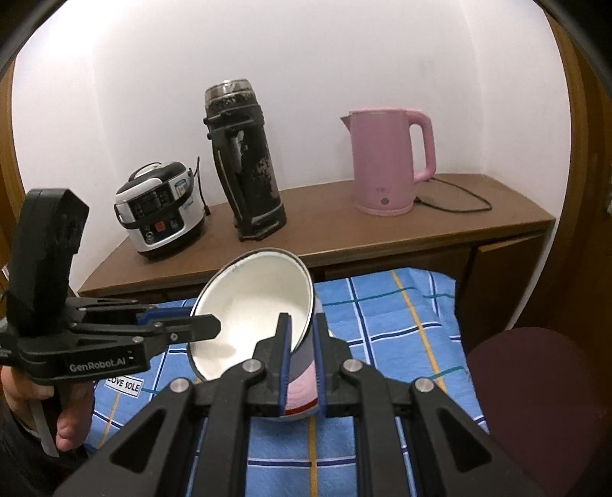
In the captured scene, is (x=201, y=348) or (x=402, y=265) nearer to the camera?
(x=201, y=348)

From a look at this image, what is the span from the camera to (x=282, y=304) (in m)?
0.174

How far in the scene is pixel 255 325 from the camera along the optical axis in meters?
0.178

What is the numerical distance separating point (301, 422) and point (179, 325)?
0.181 m

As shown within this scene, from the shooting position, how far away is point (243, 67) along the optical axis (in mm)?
510

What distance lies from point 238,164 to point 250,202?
7.9 cm

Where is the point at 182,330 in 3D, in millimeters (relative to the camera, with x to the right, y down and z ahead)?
(-78, 46, 137)

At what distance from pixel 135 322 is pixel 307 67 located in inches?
29.22

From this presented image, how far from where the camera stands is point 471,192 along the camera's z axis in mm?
514

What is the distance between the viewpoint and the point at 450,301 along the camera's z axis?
1.129 feet

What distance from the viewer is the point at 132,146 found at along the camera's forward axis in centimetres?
61.4

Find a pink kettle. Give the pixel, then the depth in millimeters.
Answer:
(386, 161), 420 millimeters

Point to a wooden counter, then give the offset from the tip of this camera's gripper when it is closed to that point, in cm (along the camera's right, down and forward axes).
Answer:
(344,237), offset (8.5, -8.0, 30.5)

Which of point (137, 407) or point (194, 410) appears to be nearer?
point (194, 410)

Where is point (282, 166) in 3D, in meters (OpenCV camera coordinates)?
(-0.054, -0.299, 0.703)

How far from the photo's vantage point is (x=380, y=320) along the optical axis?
1.036 ft

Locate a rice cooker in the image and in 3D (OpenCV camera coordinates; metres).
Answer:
[161,210], at (-0.306, -0.110, 0.445)

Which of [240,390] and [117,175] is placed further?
[117,175]

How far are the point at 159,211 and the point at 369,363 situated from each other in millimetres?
498

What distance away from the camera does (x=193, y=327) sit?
14.7 centimetres

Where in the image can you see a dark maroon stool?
(536, 394)

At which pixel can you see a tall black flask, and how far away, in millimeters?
(245,164), 410 millimeters
